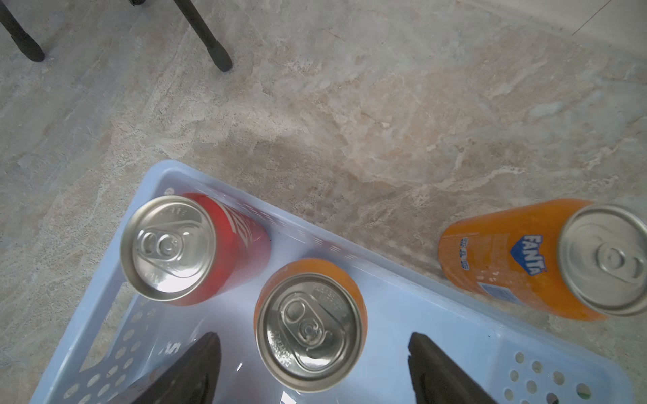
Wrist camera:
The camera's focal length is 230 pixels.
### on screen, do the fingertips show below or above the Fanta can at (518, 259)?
below

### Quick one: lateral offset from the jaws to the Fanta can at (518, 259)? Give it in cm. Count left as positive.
-12

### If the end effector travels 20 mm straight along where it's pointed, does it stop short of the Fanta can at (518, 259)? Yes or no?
yes

